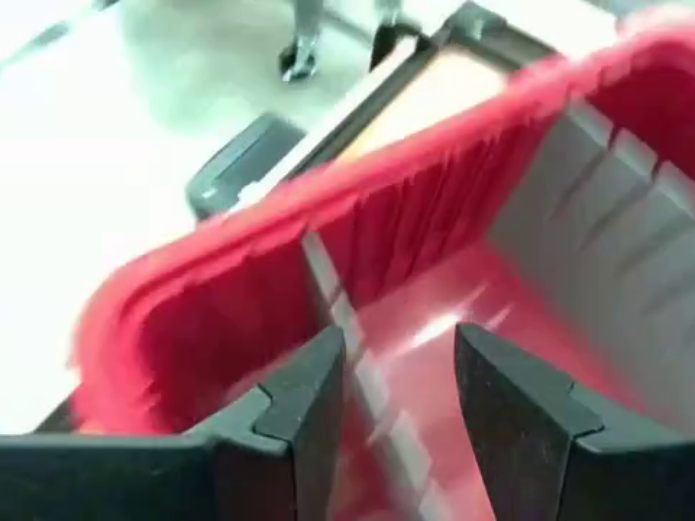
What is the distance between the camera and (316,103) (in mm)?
1555

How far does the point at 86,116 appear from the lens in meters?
1.495

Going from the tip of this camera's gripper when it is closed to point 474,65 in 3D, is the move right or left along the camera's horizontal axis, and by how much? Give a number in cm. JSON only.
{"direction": "right", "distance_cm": 14.4}

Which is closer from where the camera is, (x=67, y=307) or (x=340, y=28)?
(x=67, y=307)

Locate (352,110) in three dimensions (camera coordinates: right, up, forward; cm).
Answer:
(0.6, 16.9, 53.0)

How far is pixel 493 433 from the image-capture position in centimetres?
8.3

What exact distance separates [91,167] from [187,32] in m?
0.628

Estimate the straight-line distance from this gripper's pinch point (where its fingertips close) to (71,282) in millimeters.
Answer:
1362

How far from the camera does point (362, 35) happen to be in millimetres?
1707

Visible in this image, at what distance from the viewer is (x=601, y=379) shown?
340 mm

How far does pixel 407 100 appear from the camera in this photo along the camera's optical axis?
0.549m

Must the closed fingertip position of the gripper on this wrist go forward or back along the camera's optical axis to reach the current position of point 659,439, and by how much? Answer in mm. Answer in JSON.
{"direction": "back", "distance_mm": 53}

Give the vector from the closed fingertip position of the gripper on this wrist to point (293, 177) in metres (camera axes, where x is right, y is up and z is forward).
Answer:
(-0.070, 0.107, 0.382)

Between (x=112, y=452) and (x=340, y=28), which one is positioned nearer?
(x=112, y=452)

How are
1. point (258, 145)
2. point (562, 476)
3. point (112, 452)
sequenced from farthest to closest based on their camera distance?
point (258, 145) > point (562, 476) > point (112, 452)

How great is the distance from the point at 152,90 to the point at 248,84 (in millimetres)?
311

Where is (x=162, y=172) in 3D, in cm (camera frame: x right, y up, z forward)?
(-55.0, 26.1, 141.4)

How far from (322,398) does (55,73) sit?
189.0 cm

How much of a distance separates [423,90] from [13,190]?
4.355 feet

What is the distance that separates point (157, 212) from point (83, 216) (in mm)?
203

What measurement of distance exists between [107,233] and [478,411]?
1.414 m

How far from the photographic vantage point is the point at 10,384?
1135 mm

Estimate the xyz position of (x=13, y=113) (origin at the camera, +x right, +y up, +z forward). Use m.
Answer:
(-1.045, 0.460, 1.487)

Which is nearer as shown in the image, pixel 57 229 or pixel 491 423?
pixel 491 423

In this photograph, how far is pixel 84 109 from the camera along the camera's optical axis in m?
1.510

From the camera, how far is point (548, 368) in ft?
0.257

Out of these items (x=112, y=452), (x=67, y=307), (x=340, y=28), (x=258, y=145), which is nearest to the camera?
(x=112, y=452)
